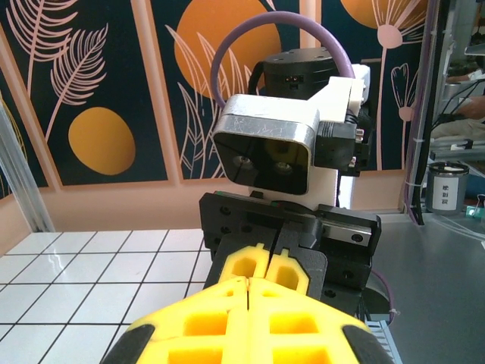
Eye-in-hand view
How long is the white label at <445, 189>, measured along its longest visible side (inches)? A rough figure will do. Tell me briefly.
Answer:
In real life, the white label at <445, 189> is about 3 in long.
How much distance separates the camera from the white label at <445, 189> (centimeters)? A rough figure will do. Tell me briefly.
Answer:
The white label at <445, 189> has a depth from the camera of 69 cm.
